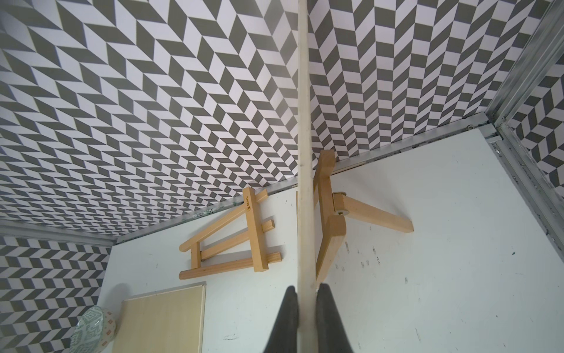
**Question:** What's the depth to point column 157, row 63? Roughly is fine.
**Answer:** It's about 24 cm away.

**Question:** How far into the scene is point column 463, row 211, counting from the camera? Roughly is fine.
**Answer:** About 36 cm from the camera.

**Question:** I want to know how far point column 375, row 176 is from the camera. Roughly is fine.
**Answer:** I'd say 44 cm.

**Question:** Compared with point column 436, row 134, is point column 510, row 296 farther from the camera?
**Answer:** no

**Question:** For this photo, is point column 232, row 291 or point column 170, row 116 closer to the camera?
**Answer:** I'd say point column 170, row 116.

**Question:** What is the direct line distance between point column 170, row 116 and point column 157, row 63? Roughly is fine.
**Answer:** About 8 cm, straight-line.

